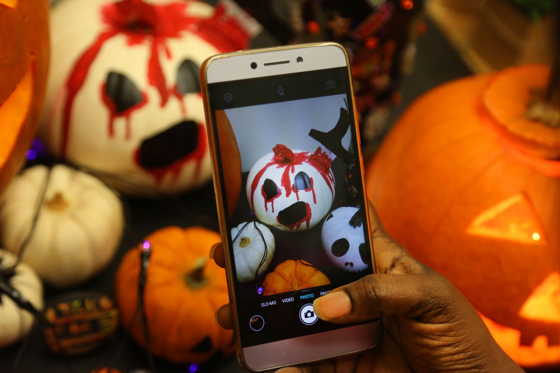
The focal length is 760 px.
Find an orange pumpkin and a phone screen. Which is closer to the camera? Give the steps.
Orange pumpkin: pixel (176, 296), depth ≈ 45.6 cm
Phone screen: pixel (289, 197), depth ≈ 37.2 cm
Compare the depths: 37.2 < 45.6
Closer to the camera: phone screen
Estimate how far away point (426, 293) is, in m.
0.350
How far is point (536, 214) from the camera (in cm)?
44.0
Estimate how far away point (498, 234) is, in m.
0.438
